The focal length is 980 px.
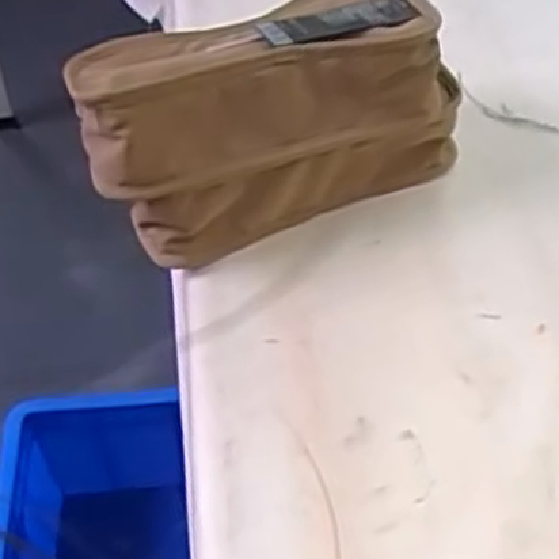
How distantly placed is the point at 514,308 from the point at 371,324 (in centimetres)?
7.5

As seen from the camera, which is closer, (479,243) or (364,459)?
(364,459)

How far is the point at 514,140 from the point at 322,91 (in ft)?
0.49

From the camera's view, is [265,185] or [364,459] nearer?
[364,459]

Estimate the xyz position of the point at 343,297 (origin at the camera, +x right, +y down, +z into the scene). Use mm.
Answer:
(34, 9, 515)

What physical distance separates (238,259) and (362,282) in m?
0.07

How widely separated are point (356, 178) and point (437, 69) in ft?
0.25

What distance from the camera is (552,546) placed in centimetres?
41.7

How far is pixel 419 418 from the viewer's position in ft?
1.51

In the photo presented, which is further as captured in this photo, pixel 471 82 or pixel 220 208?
pixel 471 82

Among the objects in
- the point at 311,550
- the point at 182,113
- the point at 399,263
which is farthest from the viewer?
the point at 399,263

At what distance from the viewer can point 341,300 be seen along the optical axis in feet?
1.69

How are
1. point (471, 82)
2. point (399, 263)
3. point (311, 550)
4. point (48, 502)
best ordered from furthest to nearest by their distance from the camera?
point (48, 502) → point (471, 82) → point (399, 263) → point (311, 550)

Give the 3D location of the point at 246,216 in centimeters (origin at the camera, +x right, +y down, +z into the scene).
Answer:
(-1.8, -3.4, 51.9)

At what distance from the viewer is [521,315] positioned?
0.50m

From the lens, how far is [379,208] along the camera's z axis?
1.813 feet

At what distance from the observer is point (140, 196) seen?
48.9cm

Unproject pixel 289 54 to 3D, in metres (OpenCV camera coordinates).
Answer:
(0.005, -0.113, 0.487)

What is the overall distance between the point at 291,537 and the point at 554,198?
0.25 m

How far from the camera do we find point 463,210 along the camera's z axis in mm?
547

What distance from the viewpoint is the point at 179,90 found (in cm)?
47.8

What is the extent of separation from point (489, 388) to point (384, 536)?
0.303ft

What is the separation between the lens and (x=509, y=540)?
1.376 ft
